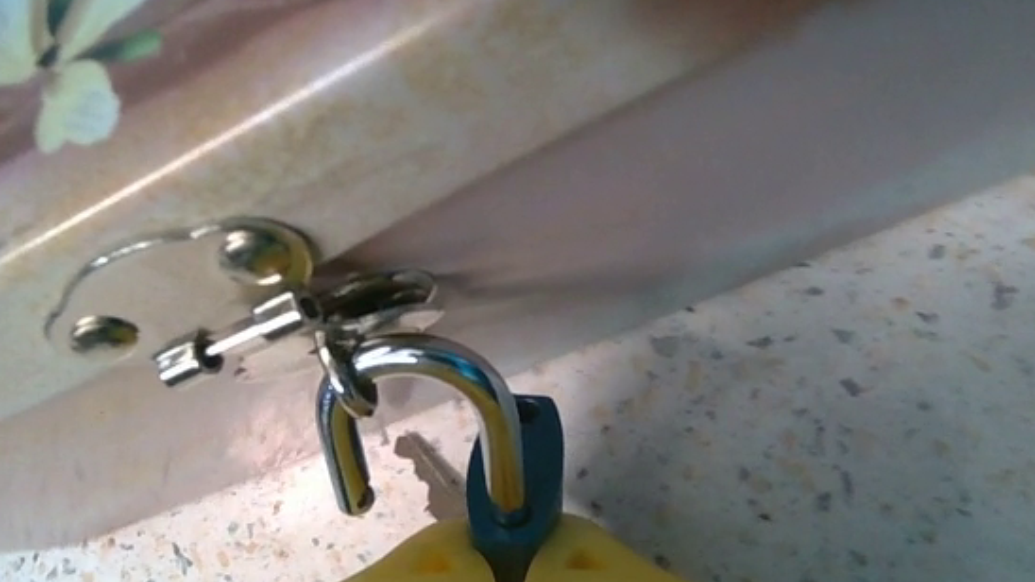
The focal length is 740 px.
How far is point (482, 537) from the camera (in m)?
0.085
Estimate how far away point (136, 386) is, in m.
0.078
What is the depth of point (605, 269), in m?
0.087
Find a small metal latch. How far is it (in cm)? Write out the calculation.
Location: (191, 299)
Endpoints: (46, 334), (407, 270)
Span in pixels = sqrt((407 - 46)^2 + (334 - 270)^2) = 367 px
Actual span ≈ 3.0 cm
Depth = focal length * actual span / span in pixels = 740 * 3.0 / 367 = 6.0 cm
